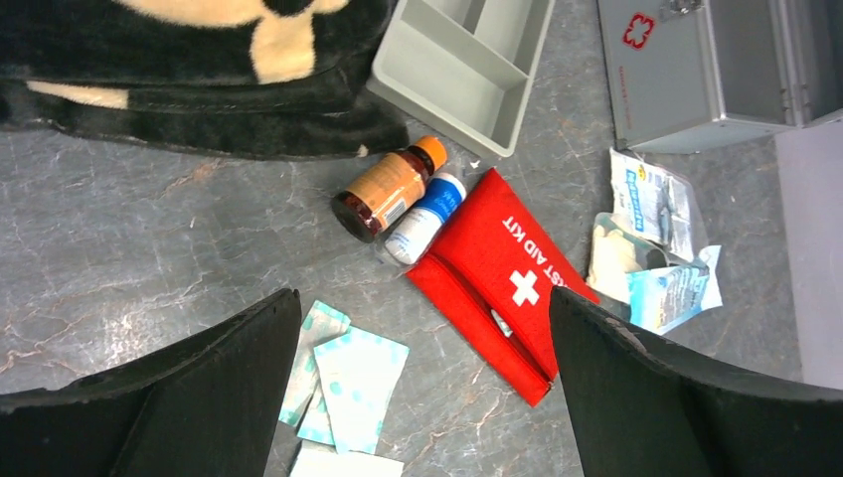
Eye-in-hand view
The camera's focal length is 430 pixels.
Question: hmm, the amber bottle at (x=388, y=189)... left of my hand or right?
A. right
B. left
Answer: B

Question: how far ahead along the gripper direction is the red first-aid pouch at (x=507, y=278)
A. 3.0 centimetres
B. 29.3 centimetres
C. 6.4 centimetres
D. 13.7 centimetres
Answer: D

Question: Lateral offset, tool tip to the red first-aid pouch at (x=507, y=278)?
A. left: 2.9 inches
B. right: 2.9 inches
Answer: B

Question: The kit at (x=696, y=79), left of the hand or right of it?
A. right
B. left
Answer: A

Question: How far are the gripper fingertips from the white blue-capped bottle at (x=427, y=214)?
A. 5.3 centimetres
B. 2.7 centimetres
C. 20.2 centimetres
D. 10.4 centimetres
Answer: C

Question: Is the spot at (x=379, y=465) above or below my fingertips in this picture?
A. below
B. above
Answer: A

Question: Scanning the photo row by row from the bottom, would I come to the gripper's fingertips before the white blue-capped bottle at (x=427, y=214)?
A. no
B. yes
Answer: B

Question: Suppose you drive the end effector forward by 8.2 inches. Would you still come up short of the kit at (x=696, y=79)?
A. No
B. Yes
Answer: B

